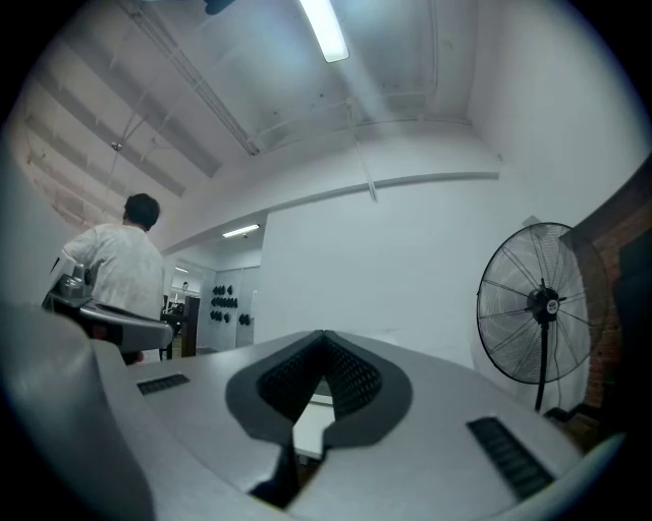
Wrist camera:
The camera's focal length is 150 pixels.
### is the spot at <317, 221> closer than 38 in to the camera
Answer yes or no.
no

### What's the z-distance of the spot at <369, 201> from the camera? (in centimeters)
113.3 cm

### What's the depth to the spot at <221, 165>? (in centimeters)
224.1 cm

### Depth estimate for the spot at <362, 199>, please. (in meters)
1.158 m

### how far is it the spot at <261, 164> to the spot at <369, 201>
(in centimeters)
156.8 cm

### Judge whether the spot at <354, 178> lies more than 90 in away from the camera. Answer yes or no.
no

